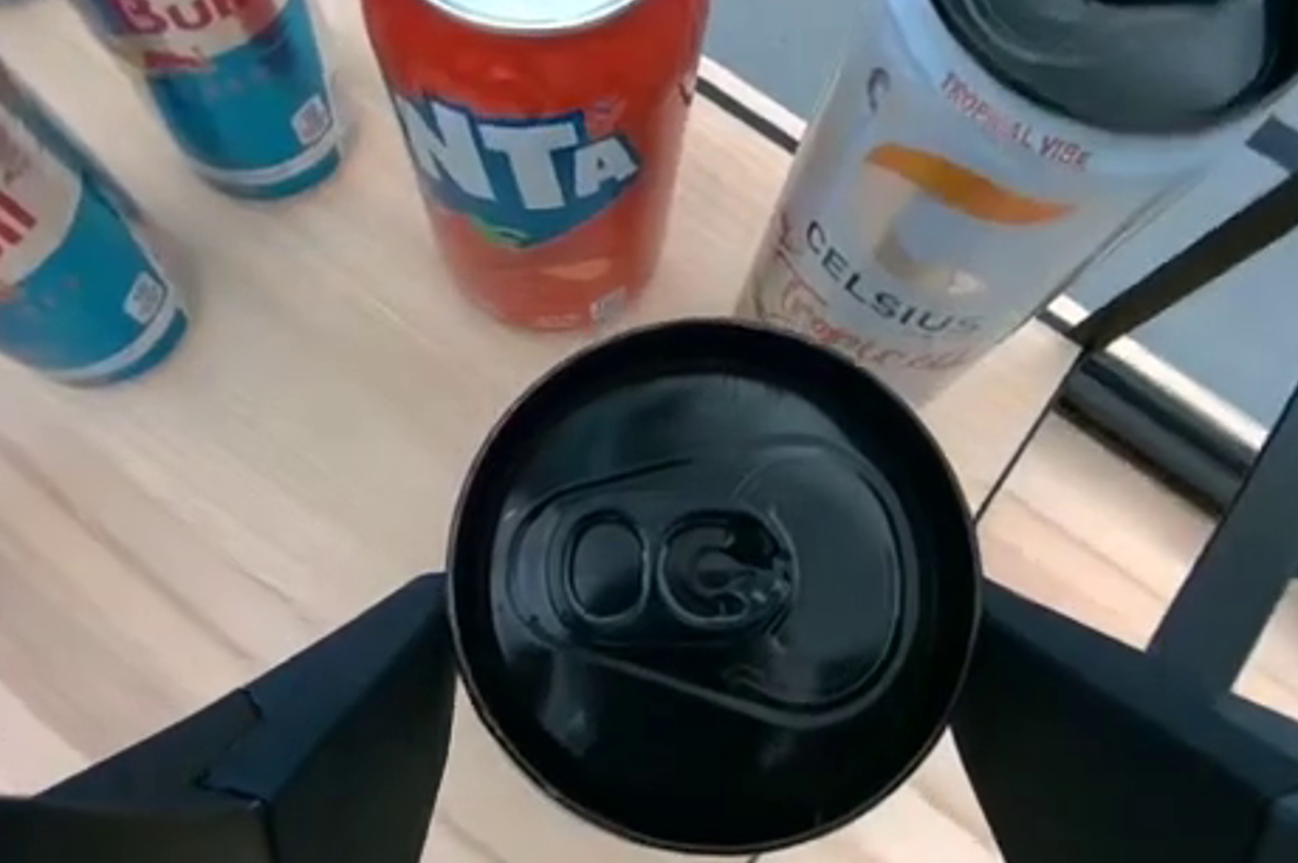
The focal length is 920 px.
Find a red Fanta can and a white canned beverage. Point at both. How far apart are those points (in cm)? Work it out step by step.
Red Fanta can: at (537, 32), depth ≈ 14.9 cm
White canned beverage: at (1065, 66), depth ≈ 11.5 cm
Offset in the image plane ≈ 7.2 cm
Depth offset = 14.9 − 11.5 = 3.4 cm
Straight-line distance = √(offset in the image plane² + depth offset²) = √(7.2² + 3.4²) = 8.0 cm
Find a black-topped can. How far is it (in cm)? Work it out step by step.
Pixel: (715, 571)
Edge pixels: (713, 322), (713, 853)
Apparent size = 853 − 322 = 531 px
Real size ≈ 5.6 cm
Depth = focal length × real size / apparent size = 920 × 5.6 / 531 = 9.7 cm
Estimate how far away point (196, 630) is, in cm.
28.3
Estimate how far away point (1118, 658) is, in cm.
8.1
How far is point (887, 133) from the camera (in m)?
0.13
